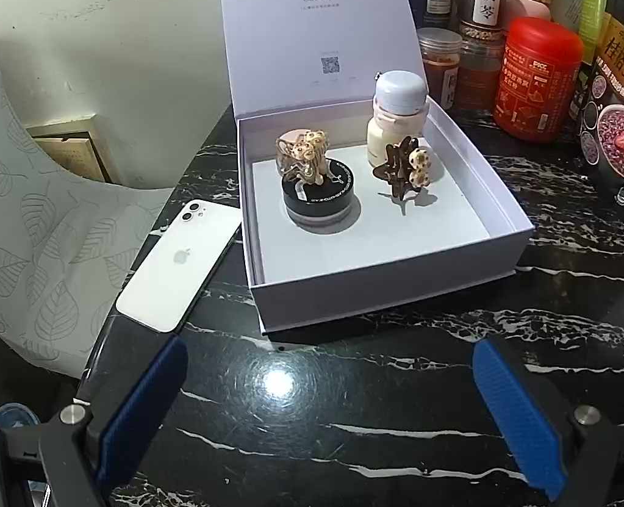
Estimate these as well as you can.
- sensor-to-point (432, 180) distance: 38 cm
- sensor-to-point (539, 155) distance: 41 cm
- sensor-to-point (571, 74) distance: 33 cm
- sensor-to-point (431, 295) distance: 30 cm
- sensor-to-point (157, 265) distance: 33 cm
